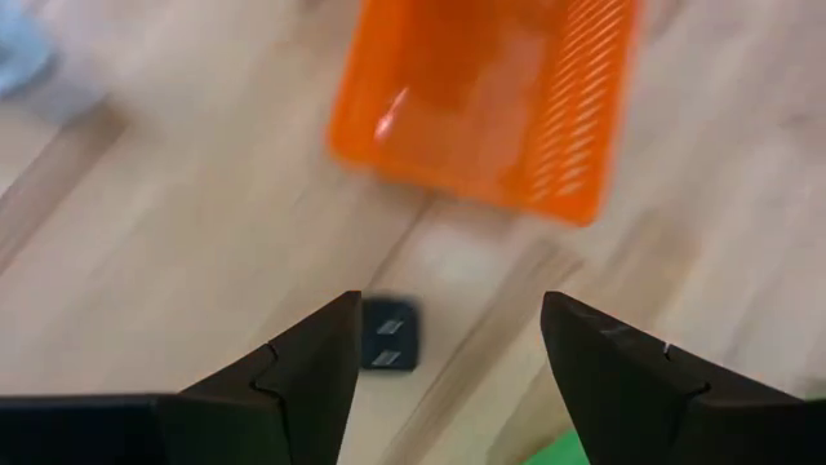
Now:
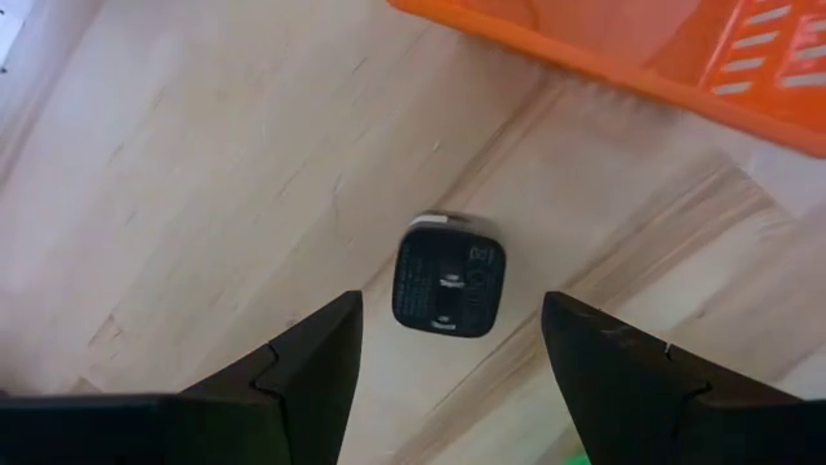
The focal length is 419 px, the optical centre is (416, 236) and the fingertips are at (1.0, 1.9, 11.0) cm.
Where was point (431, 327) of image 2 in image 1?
[377, 365]
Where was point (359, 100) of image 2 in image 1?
[303, 219]
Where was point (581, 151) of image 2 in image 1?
[457, 247]
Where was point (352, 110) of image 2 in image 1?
[299, 227]
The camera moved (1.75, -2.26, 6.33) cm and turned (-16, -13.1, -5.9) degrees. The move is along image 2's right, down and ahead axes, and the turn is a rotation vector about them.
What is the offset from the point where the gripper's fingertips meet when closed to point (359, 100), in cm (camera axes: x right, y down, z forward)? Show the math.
In image 1: (303, 219)
Lens distortion: small
Corrected for the turn = (303, 219) rotated by (16, 13.1, 5.9) degrees = (407, 93)
Shift in x = 407 - 359 = 48 px
Pixels from centre = 407 - 416 = -9 px
Depth = (focal length · move right - pixels from centre · move ahead) / shift = (419 · 1.75 - (-9) · 6.33) / 48 = (733.25 - (-56.97)) / 48 = 790.22 / 48 = 16.5 cm
Right of the camera = (x - centre x) · depth / focal length = (359 - 416) · 16.5 / 419 = -2.2 cm
Down from the camera = (y - centre y) · depth / focal length = (100 - 236) · 16.5 / 419 = -5.4 cm
Offset = (right, down, depth) - fingertips = (-2.2, -5.4, 16.5) - (1.0, 1.9, 11.0) = (-3.2, -7.3, 5.5) cm
Is that point where the fingertips would close? no
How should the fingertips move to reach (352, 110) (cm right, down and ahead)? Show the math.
In image 1: (299, 227)
Lens distortion: small
Corrected for the turn = (299, 227) rotated by (16, 13.1, 5.9) degrees = (403, 101)
Shift in x = 403 - 352 = 51 px
Pixels from centre = 403 - 416 = -13 px
Depth = (focal length · move right - pixels from centre · move ahead) / shift = (419 · 1.75 - (-13) · 6.33) / 51 = (733.25 - (-82.29)) / 51 = 815.54 / 51 = 16.0 cm
Right of the camera = (x - centre x) · depth / focal length = (352 - 416) · 16.0 / 419 = -2.4 cm
Down from the camera = (y - centre y) · depth / focal length = (110 - 236) · 16.0 / 419 = -4.8 cm
Offset = (right, down, depth) - fingertips = (-2.4, -4.8, 16.0) - (1.0, 1.9, 11.0) = (-3.4, -6.7, 5.0) cm
Is that point where the fingertips would close? no
